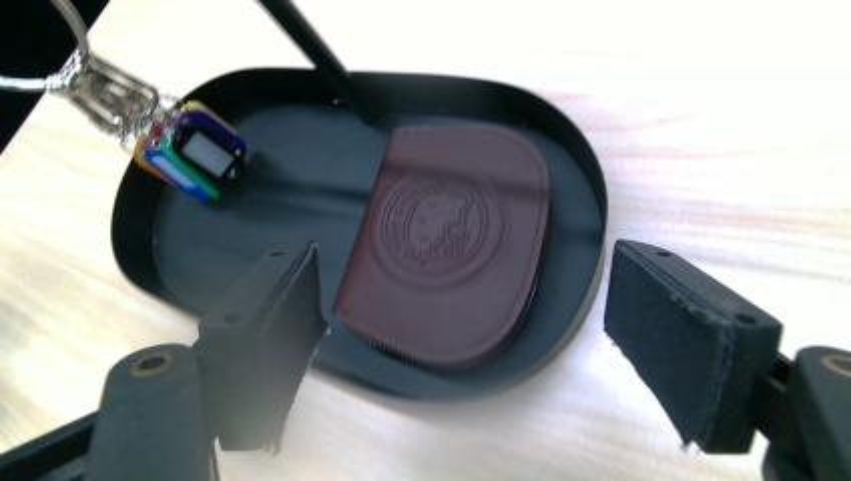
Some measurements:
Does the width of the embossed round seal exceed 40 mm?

yep

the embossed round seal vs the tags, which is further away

the tags

